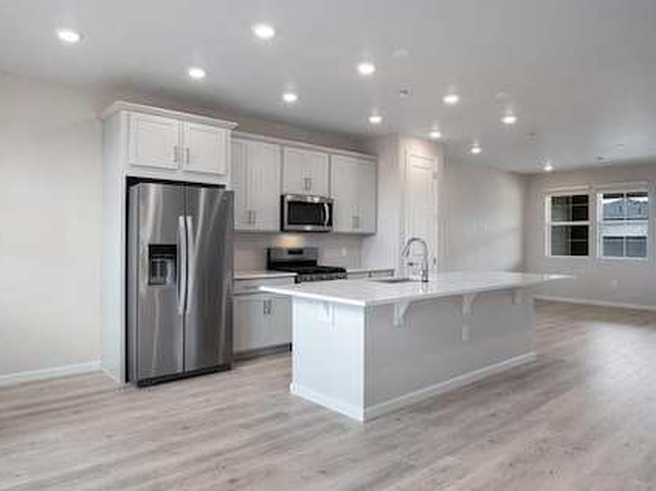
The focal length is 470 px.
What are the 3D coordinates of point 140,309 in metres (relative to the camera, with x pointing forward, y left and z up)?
(3.96, 1.55, -0.52)

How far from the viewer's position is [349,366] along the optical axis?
10.9 ft

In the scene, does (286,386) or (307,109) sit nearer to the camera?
(286,386)

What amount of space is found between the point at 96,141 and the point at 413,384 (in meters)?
3.50

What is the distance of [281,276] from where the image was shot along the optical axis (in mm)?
5024

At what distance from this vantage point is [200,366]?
424 cm

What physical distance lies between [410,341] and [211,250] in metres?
1.94

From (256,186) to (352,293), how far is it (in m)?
2.34

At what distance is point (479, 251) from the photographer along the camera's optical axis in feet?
29.2

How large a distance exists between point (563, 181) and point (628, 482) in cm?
806

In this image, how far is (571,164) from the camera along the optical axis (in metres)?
8.51

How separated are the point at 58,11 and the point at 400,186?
4.13 m

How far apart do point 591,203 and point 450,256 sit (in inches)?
123

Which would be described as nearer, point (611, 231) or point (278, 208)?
point (278, 208)

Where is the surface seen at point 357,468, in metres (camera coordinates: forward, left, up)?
(2.55, -0.16, -1.19)

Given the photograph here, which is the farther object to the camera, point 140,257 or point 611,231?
point 611,231

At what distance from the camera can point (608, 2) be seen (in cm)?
263

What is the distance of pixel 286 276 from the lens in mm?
5047

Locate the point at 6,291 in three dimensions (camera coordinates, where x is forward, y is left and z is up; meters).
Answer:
(3.95, 2.63, -0.38)

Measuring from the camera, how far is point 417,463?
8.52 feet

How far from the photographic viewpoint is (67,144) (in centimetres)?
422

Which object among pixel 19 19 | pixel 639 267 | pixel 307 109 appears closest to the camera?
pixel 19 19

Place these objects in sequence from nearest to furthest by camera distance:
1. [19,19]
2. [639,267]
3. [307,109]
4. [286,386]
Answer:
[19,19]
[286,386]
[307,109]
[639,267]
